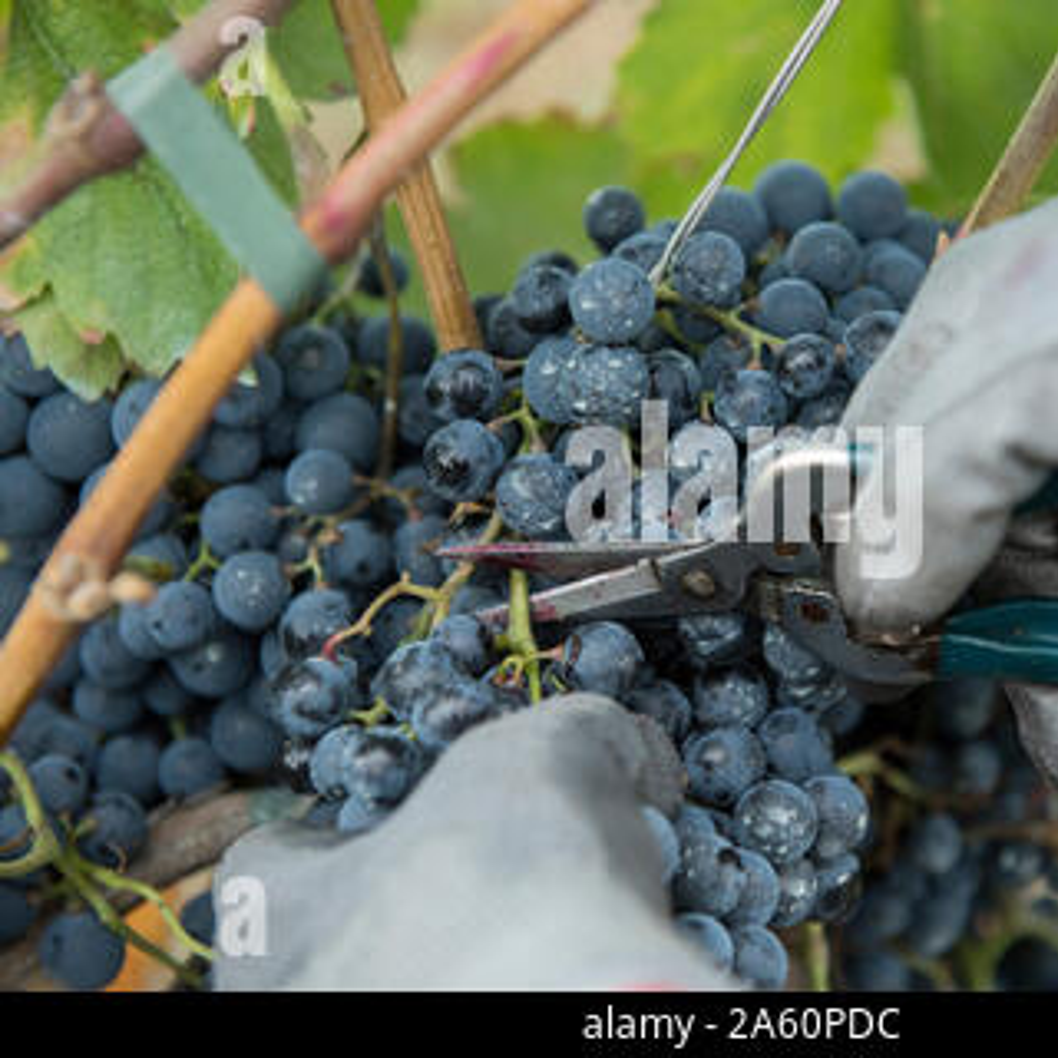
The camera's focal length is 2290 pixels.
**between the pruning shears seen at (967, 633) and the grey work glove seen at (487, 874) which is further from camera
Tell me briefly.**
My answer is the pruning shears.

